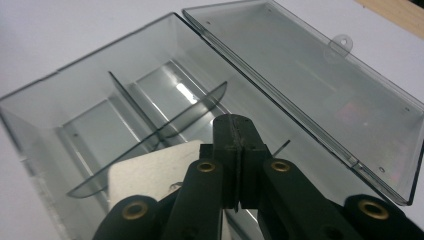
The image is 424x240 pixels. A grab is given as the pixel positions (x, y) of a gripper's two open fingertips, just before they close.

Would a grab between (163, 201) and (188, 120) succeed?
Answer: No

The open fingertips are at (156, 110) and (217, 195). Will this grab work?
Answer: Yes

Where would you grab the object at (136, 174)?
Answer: [[152, 126], [199, 197]]

